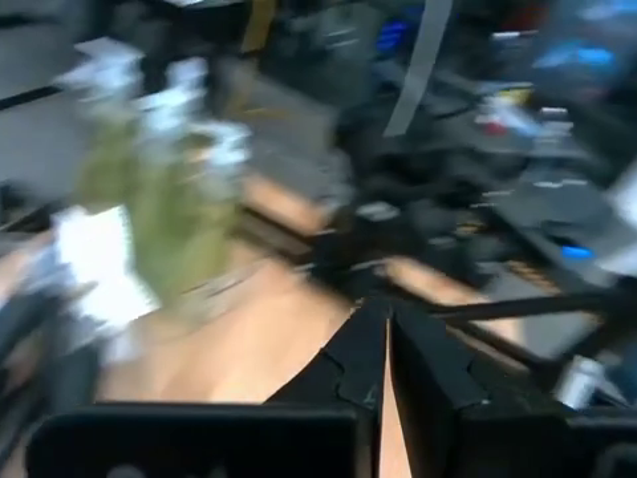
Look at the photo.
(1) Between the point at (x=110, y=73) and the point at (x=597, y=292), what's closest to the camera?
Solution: The point at (x=110, y=73)
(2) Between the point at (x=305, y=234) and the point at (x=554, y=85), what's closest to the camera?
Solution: The point at (x=305, y=234)
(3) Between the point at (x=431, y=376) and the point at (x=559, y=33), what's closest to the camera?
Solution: The point at (x=431, y=376)
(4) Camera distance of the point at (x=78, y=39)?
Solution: 266.6 cm
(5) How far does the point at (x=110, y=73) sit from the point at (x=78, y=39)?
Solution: 275.9 cm
